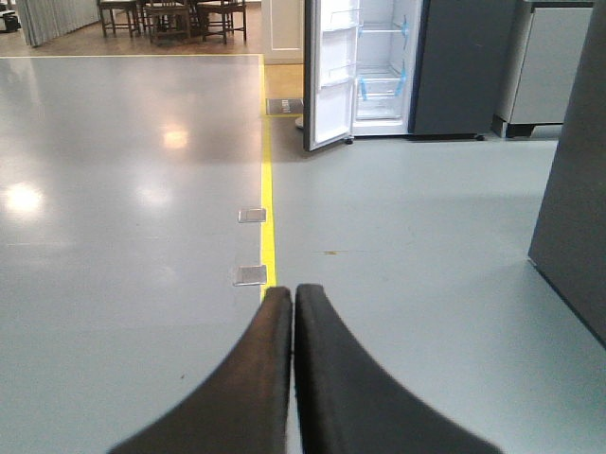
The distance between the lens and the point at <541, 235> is 1.6 metres.
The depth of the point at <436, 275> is 1.6 metres.
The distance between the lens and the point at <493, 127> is 3.0 metres.
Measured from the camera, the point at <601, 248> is 1.3 metres away.
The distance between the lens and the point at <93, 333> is 1.4 metres.
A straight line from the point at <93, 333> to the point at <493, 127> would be 2.6 metres long.
